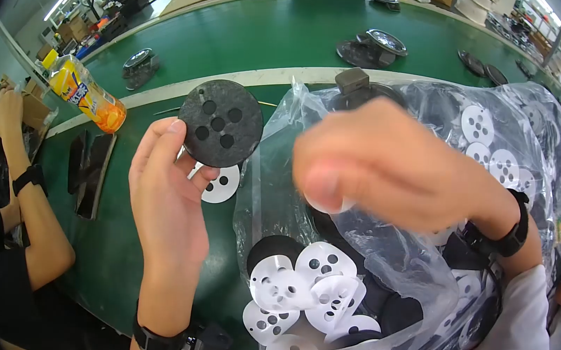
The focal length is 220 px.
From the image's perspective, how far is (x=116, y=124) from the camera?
0.31 m

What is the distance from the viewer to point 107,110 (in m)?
0.28

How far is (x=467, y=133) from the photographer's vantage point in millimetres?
205

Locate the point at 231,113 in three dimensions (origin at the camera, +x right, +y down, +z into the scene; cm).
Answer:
(-3.4, -4.3, 14.4)

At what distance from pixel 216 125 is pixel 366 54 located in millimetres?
315

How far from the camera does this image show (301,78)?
0.31 meters

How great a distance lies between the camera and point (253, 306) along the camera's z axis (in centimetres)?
19.0

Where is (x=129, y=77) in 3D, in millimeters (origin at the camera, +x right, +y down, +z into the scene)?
(-366, -236, 387)

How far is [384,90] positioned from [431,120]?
74 millimetres

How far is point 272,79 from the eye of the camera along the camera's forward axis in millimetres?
310

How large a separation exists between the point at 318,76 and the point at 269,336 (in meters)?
0.35

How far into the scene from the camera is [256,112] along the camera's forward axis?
0.475 feet

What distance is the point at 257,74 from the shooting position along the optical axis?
12.55 inches

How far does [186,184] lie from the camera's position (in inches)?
6.85

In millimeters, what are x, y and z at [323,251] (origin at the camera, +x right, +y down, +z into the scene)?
(43, 77, 206)
